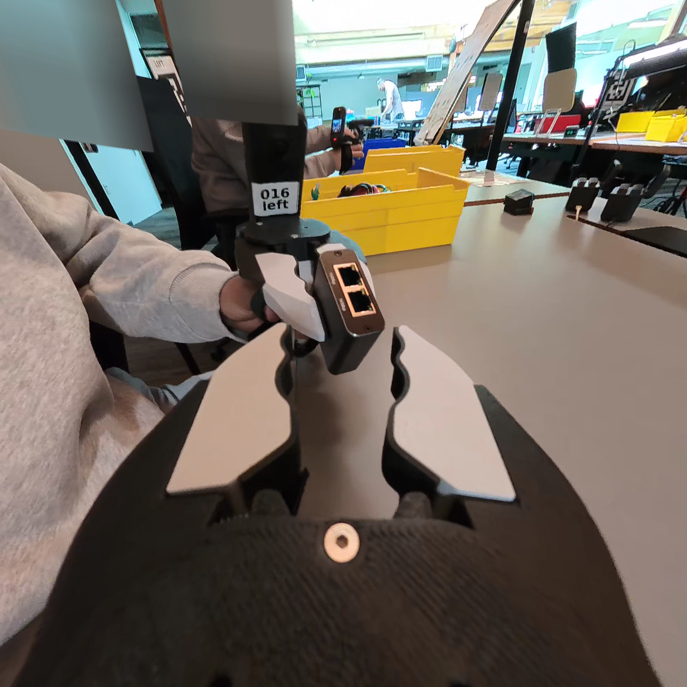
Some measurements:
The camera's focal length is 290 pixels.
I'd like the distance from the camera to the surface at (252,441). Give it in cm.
Maybe 7.3 centimetres.
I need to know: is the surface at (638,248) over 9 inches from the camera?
yes
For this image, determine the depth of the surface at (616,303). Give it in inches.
It's roughly 13.7 inches from the lens.
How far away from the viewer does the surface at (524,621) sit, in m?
Its depth is about 0.042 metres.
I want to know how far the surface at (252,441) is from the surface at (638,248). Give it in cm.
Best guess: 66.6 centimetres.
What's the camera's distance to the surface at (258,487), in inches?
About 2.6 inches.
